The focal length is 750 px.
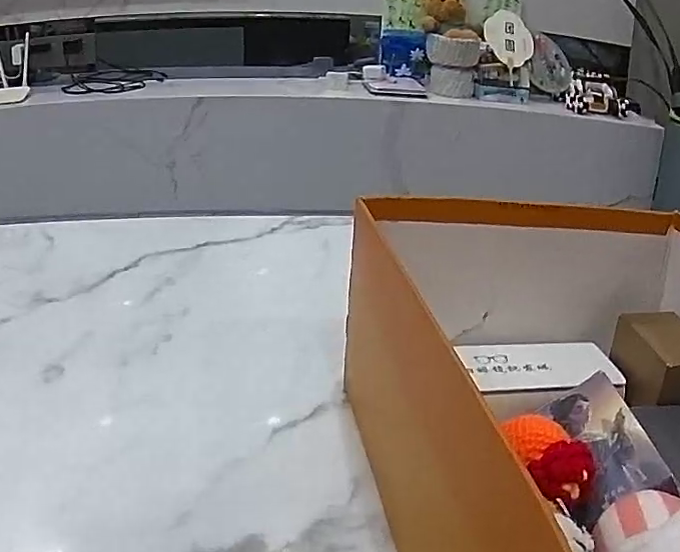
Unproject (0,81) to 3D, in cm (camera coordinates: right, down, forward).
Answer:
(-85.9, -53.9, 177.5)

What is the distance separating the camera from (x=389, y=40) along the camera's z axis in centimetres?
191.7

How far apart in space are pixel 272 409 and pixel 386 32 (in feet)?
5.503

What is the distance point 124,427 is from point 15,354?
0.117m

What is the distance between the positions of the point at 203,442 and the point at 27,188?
1543mm

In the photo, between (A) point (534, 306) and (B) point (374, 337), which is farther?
(A) point (534, 306)

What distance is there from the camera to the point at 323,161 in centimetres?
181.1

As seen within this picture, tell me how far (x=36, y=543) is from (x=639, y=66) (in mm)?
2155

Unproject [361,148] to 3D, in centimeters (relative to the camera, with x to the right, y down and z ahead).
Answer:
(5.5, -31.1, 181.0)

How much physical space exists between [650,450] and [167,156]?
5.174ft

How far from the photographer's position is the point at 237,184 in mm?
1803

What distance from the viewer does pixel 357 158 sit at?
181.7cm

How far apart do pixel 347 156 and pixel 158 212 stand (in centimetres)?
48.1

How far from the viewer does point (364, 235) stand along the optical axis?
14.87 inches

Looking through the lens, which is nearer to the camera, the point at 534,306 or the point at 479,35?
the point at 534,306

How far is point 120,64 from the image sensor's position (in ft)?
6.250

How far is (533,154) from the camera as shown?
1868 millimetres

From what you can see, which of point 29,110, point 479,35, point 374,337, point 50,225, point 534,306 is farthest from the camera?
point 479,35

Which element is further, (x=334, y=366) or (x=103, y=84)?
(x=103, y=84)

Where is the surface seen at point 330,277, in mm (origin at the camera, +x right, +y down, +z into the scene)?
(-7, 1, 575)

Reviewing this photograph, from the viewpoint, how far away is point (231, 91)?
5.727ft

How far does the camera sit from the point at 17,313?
49.6 cm

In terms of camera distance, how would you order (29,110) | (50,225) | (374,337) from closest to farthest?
1. (374,337)
2. (50,225)
3. (29,110)
